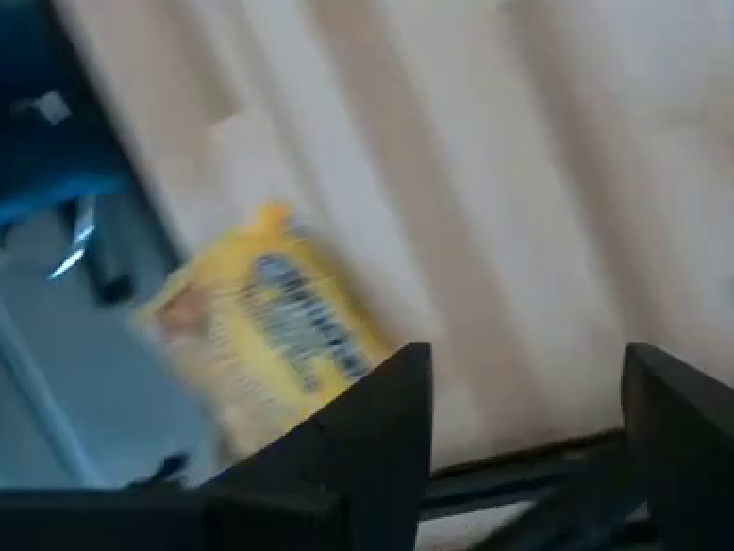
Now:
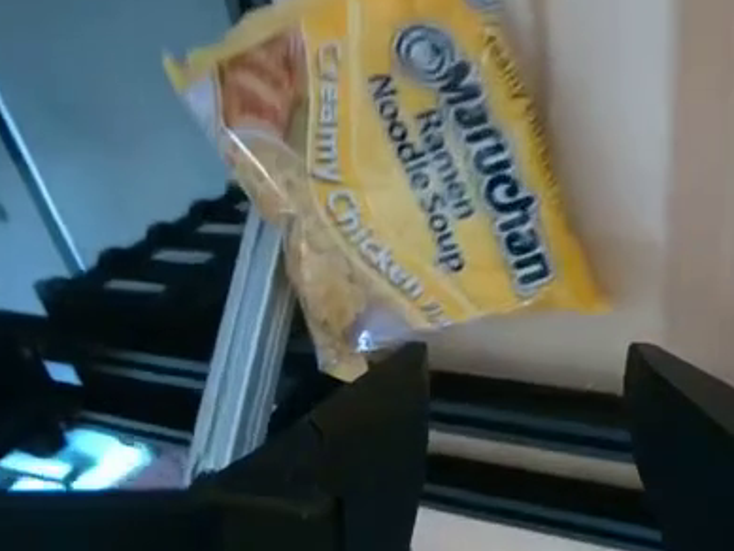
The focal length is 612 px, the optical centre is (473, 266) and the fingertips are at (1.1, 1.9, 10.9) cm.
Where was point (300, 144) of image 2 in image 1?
[209, 339]
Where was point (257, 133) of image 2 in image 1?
[183, 340]
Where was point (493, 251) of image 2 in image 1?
[335, 371]
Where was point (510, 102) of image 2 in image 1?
[324, 281]
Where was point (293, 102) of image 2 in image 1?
[201, 316]
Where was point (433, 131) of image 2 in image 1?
[281, 309]
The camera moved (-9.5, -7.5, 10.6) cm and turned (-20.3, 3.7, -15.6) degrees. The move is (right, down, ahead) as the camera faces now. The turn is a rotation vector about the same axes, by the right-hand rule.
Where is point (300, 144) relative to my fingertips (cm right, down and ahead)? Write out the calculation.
In image 1: (209, 339)
Lens distortion: small
With the camera's turn undone = (209, 339) rotated by (20.3, -3.7, 15.6) degrees = (168, 34)
Shift in x = 168 - 300 = -132 px
Pixels from centre = 168 - 473 = -305 px
Depth = (focal length * move right - pixels from centre * move ahead) / shift = (612 * (-9.5) - (-305) * 10.6) / (-132) = (-5814 - (-3233)) / (-132) = -2581 / (-132) = 19.6 cm
Right of the camera = (x - centre x) * depth / focal length = (300 - 473) * 19.6 / 612 = -5.5 cm
Down from the camera = (y - centre y) * depth / focal length = (144 - 266) * 19.6 / 612 = -3.9 cm
From the fingertips = (right, down, depth) - fingertips = (-5.5, -3.9, 19.6) - (1.1, 1.9, 10.9) = (-6.6, -5.8, 8.7) cm
Between the fingers? no
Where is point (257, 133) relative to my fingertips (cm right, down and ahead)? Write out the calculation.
In image 1: (183, 340)
Lens distortion: small
With the camera's turn undone = (183, 340) rotated by (20.3, -3.7, 15.6) degrees = (140, 27)
Shift in x = 140 - 257 = -117 px
Pixels from centre = 140 - 473 = -333 px
Depth = (focal length * move right - pixels from centre * move ahead) / shift = (612 * (-9.5) - (-333) * 10.6) / (-117) = (-5814 - (-3529.8)) / (-117) = -2284.2 / (-117) = 19.5 cm
Right of the camera = (x - centre x) * depth / focal length = (257 - 473) * 19.5 / 612 = -6.9 cm
Down from the camera = (y - centre y) * depth / focal length = (133 - 266) * 19.5 / 612 = -4.2 cm
From the fingertips = (right, down, depth) - fingertips = (-6.9, -4.2, 19.5) - (1.1, 1.9, 10.9) = (-8.0, -6.1, 8.6) cm
Between the fingers? no
